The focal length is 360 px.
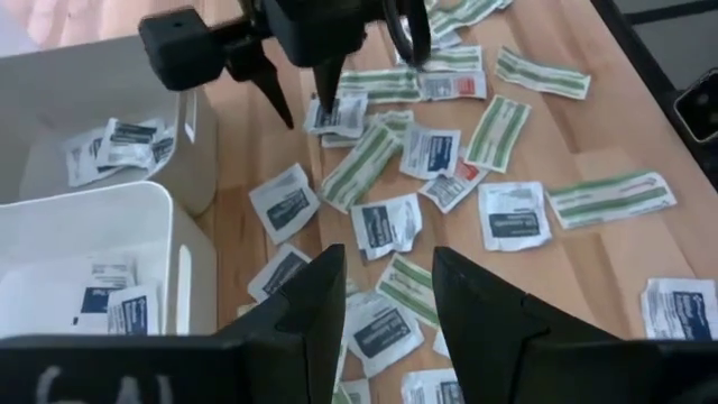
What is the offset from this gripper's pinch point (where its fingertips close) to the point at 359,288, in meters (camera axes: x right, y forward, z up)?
(-0.011, 0.162, -0.043)

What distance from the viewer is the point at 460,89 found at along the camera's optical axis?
0.341 m

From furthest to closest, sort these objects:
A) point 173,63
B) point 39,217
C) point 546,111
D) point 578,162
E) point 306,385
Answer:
1. point 546,111
2. point 578,162
3. point 39,217
4. point 173,63
5. point 306,385

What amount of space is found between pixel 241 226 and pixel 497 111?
245 mm

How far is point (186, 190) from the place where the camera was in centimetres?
27.3

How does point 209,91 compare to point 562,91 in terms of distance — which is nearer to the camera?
point 562,91

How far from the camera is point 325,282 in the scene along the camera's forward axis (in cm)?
8.0

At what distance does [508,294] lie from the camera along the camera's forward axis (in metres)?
0.074

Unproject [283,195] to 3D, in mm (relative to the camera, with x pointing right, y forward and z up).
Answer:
(-66, 307, 8)

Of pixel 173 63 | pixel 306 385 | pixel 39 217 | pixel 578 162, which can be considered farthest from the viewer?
pixel 578 162

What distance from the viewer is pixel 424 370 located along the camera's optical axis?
9.64 inches

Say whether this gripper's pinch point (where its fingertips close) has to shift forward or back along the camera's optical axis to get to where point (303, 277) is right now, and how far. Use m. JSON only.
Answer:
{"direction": "back", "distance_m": 0.027}

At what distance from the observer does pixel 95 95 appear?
12.96 inches

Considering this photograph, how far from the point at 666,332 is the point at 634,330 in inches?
0.81

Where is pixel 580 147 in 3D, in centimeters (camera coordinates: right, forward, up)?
(18.7, 30.8, 4.9)

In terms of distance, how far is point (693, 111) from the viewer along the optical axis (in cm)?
29.0

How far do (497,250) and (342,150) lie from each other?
153 millimetres

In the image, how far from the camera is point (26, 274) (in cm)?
29.0

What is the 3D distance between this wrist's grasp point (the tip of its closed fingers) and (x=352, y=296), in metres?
0.164

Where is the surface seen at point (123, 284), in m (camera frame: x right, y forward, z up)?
(-0.181, 0.275, -0.060)

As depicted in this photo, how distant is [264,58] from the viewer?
0.249 m

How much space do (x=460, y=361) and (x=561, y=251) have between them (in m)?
0.227

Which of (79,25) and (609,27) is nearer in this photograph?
(609,27)

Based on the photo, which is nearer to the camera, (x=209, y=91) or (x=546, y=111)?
(x=546, y=111)

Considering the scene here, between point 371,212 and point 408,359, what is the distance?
11.2 centimetres

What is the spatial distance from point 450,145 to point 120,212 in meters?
0.260

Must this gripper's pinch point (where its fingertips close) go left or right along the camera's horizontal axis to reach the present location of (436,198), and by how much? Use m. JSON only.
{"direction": "right", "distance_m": 0.051}
